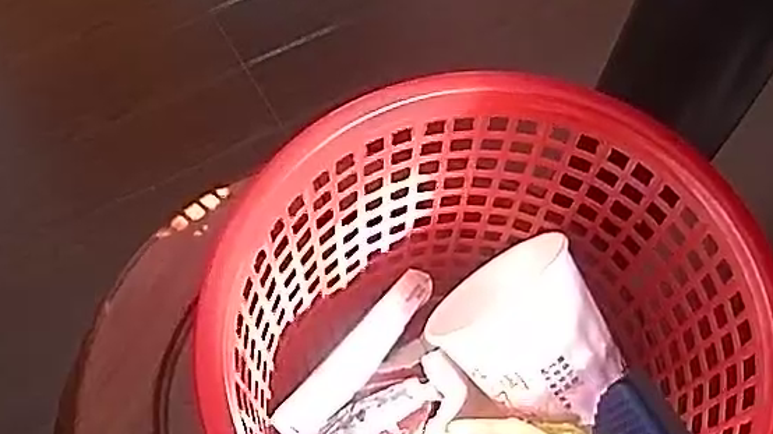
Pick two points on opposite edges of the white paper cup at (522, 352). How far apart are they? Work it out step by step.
Real size ≈ 6.1 cm
Opposite edges: (486, 396), (584, 279)
Apparent size = √((584 - 486)² + (396 - 279)²) = 153 px
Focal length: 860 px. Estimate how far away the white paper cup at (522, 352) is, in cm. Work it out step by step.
Distance from the camera = focal length × real size / apparent size = 860 × 6.1 / 153 = 34.3 cm
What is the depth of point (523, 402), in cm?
32.9
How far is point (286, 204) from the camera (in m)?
0.303
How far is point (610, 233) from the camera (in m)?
0.340
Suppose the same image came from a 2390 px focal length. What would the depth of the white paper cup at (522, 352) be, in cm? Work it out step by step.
Distance from the camera = focal length × real size / apparent size = 2390 × 6.1 / 153 = 95.3 cm
